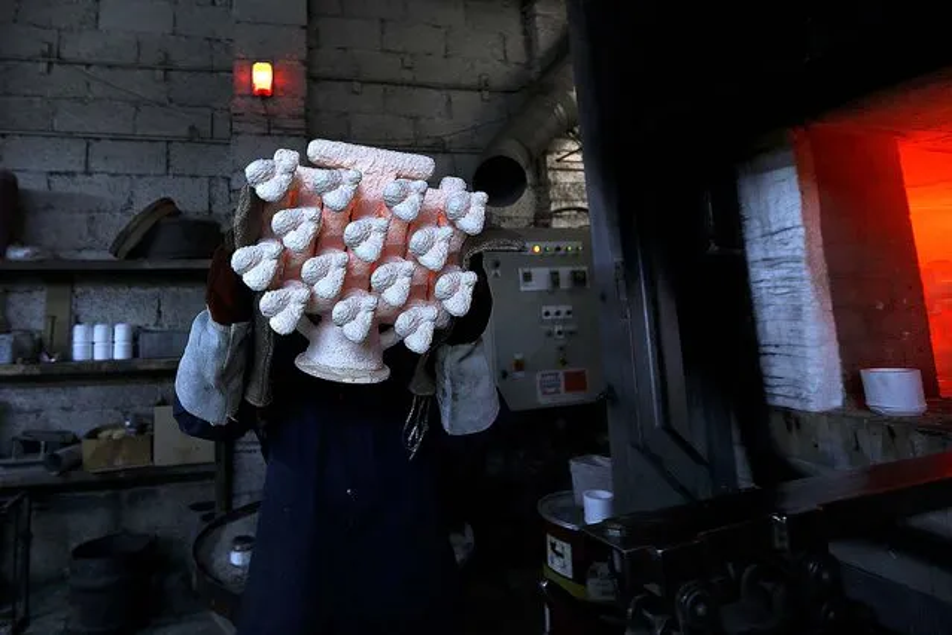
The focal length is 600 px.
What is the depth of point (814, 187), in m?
1.335
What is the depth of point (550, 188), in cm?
333.8
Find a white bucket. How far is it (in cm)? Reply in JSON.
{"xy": [894, 391], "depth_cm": 119.8}
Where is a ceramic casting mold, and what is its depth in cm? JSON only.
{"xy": [359, 255], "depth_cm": 85.7}
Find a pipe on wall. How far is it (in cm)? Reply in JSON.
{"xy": [529, 133], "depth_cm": 298.4}
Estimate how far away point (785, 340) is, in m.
1.374
